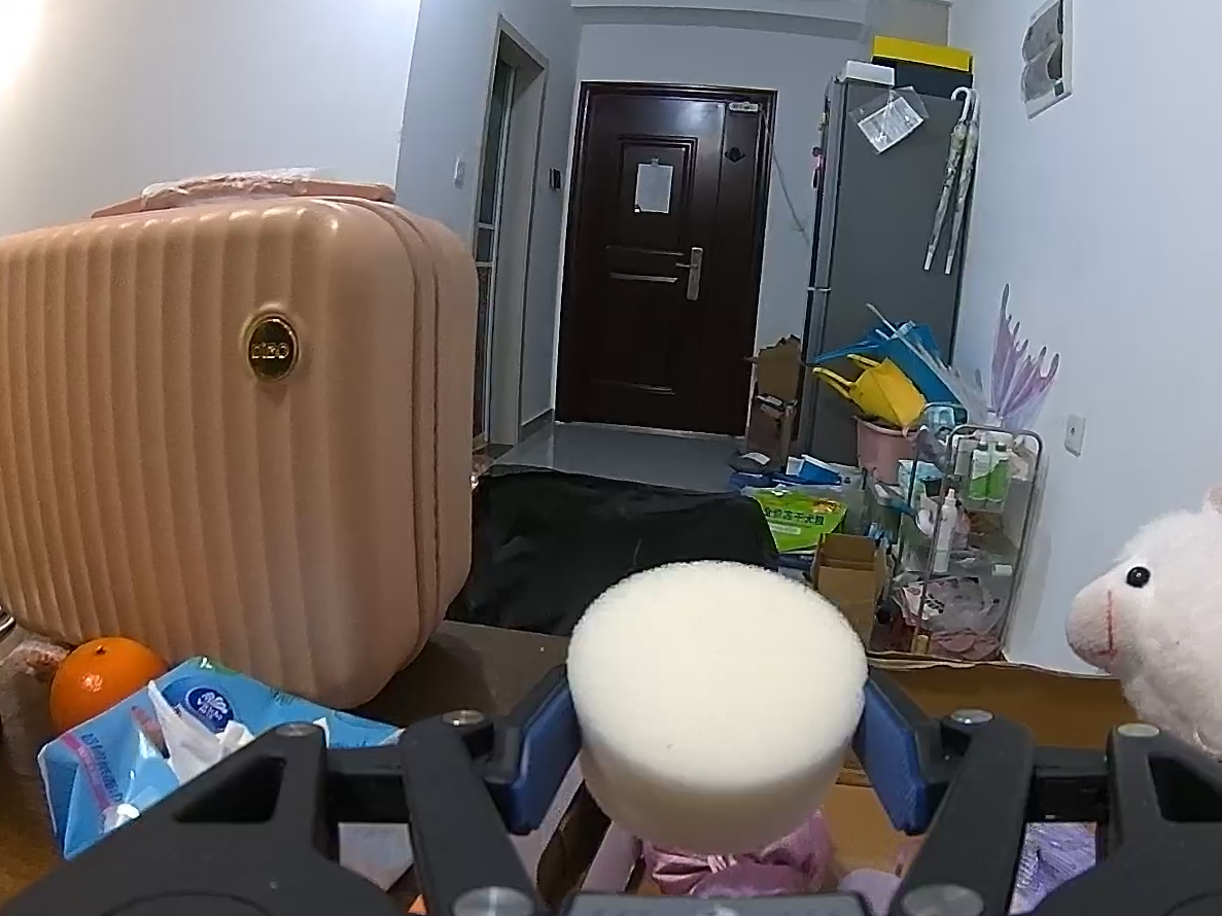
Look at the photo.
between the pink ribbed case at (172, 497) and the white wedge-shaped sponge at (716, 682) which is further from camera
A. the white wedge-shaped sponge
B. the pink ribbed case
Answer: B
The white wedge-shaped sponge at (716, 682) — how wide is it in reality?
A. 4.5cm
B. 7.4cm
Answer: A
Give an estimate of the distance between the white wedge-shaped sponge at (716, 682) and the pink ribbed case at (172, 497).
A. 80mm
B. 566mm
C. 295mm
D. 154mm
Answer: C
